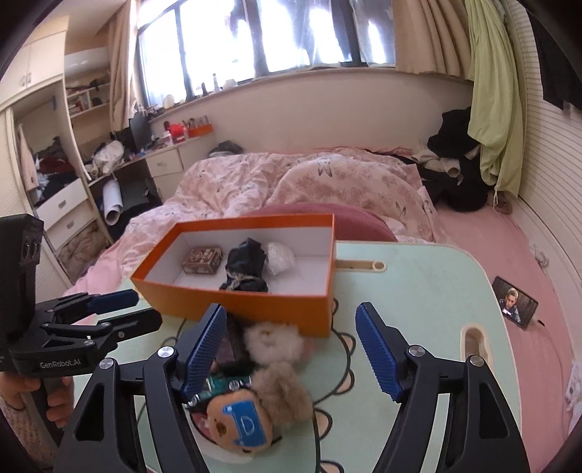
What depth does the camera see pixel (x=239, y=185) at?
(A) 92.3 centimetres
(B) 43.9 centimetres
A
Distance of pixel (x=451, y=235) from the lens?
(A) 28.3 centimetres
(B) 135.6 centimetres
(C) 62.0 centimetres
C
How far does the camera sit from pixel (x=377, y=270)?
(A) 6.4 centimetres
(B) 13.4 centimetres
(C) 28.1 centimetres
C
